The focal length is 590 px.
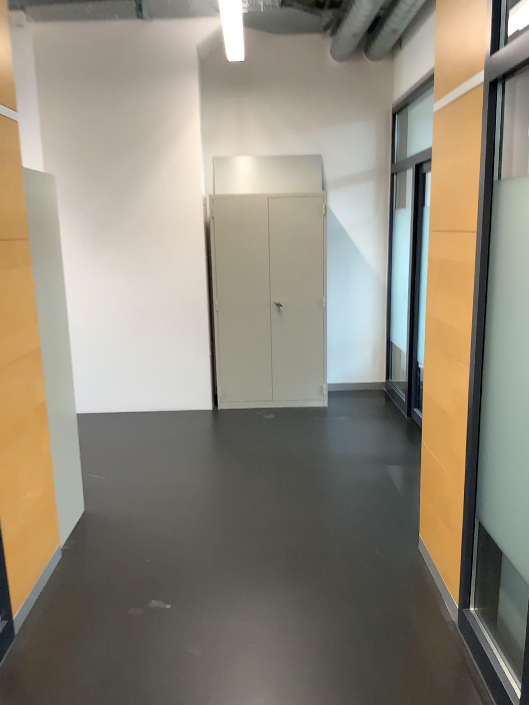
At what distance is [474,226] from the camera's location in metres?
2.08

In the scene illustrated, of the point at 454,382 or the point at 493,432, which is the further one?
the point at 454,382

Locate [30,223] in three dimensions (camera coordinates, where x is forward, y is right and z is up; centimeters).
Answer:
(269, -107, 56)

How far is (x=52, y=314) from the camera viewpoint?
2.96 m

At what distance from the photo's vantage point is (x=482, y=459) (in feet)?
7.18

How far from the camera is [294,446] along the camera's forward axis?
438 centimetres

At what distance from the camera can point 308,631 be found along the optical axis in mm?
2365

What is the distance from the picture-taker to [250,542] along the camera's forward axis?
3.03 m

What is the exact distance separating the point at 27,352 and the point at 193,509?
4.64 feet

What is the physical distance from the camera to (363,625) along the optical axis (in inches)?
94.1

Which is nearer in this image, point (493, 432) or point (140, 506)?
point (493, 432)

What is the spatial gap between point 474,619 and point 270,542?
105 cm

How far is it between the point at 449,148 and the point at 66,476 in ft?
7.95

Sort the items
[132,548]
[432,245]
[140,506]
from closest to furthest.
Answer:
[432,245] < [132,548] < [140,506]

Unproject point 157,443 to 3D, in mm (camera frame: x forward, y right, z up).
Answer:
(4480, -811, -752)

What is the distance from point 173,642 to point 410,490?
1785mm

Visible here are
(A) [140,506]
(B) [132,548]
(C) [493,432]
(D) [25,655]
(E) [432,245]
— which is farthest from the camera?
(A) [140,506]

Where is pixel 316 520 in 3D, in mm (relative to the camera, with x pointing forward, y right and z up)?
(3246, 295, -971)

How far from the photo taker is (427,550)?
2691 millimetres

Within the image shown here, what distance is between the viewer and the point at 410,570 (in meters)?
2.74

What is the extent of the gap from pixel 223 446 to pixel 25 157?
2.54 metres

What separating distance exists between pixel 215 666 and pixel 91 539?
1.15 metres
